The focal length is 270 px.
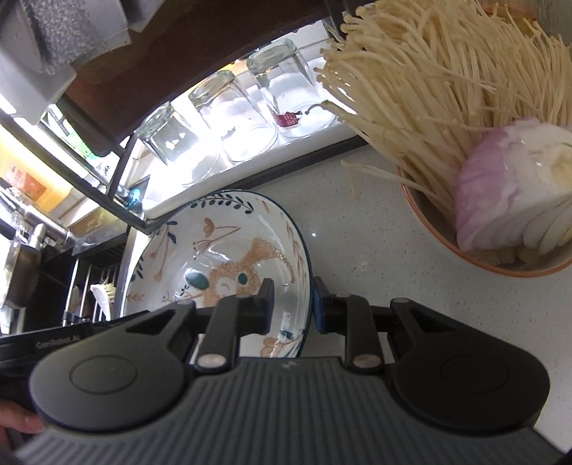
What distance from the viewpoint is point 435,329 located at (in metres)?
0.070

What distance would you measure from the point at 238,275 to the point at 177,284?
2.63 inches

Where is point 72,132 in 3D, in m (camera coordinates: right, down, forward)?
(-0.287, -0.119, 0.246)

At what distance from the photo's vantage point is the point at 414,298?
14.4 cm

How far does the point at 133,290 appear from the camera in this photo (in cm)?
21.1

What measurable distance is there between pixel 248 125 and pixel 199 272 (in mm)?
159

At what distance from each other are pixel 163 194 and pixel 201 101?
0.122 meters

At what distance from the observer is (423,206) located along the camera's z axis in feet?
0.346

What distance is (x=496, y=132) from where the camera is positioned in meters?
0.070

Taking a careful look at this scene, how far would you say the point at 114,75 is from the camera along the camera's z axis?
0.179 m

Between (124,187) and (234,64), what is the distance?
10.13 inches

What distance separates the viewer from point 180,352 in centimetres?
6.7

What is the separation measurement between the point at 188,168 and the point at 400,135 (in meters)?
0.251

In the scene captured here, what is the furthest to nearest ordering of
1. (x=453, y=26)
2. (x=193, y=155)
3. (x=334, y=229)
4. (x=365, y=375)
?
(x=193, y=155) > (x=334, y=229) > (x=453, y=26) > (x=365, y=375)

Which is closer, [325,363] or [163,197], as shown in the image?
[325,363]

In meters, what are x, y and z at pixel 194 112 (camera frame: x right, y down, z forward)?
(-0.101, -0.115, 0.250)

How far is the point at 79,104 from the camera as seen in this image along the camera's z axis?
0.196 m

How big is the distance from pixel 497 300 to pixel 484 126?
0.339ft

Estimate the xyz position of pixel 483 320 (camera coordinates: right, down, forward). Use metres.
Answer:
(0.113, 0.057, 0.118)

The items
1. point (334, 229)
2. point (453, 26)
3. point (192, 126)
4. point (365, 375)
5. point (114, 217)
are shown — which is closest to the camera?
point (365, 375)

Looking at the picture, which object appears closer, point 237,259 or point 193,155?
point 237,259

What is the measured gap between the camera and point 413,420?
0.036m

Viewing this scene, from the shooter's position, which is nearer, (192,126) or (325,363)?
(325,363)
